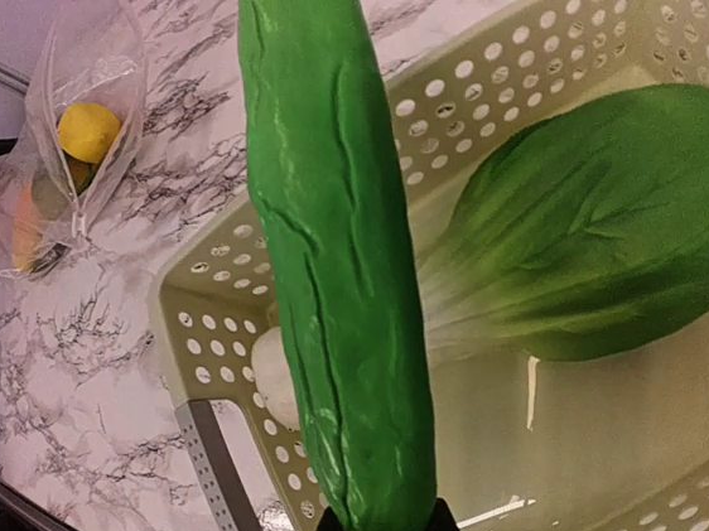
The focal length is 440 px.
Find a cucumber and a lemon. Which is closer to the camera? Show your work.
Cucumber: at (324, 179), depth ≈ 7.0 cm
Lemon: at (90, 126), depth ≈ 33.1 cm
Compare the depths: 7.0 < 33.1
Closer: cucumber
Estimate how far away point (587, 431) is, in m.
0.175
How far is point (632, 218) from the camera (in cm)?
12.4
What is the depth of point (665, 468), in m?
0.156
